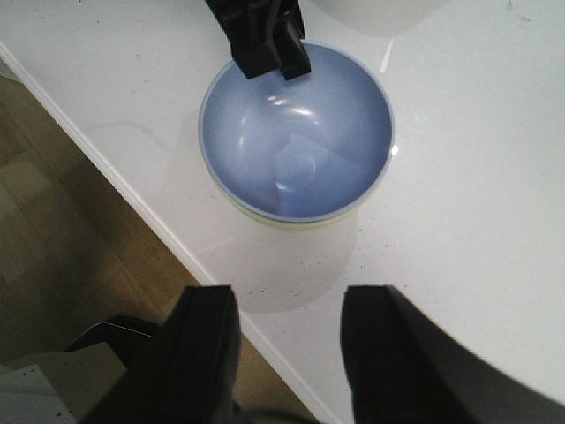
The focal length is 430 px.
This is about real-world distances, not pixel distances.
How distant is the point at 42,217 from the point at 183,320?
1.249m

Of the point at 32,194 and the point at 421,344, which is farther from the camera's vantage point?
the point at 32,194

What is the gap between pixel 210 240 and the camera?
1.089 ft

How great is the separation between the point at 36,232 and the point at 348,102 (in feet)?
3.627

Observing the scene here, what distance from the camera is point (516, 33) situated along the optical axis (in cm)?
40.5

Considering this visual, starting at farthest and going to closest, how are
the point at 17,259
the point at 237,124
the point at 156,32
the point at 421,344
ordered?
1. the point at 17,259
2. the point at 156,32
3. the point at 237,124
4. the point at 421,344

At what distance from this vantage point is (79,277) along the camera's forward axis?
3.597 ft

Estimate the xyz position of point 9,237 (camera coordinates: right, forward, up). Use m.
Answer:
(-0.732, 1.154, -0.091)

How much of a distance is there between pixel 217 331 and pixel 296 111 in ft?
0.862

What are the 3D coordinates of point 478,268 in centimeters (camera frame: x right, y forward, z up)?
(14.0, 31.5, -4.7)

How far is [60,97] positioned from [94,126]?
0.051m

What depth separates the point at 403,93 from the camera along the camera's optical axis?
383 millimetres

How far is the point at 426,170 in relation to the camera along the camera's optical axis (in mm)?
349

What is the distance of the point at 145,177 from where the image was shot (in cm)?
35.8

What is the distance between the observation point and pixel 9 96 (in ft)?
4.423

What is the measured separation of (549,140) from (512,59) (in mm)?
86

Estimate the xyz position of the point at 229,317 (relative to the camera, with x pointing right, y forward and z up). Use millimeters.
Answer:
(-13, 100, -26)

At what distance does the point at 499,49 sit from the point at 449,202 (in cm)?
16.6

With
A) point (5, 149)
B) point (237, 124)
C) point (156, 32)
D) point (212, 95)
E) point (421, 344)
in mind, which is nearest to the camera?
point (421, 344)

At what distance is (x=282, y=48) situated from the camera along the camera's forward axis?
0.293m

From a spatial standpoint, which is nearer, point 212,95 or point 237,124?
point 212,95

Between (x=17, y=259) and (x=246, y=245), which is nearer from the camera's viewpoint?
(x=246, y=245)

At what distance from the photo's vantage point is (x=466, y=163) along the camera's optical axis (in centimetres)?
35.0
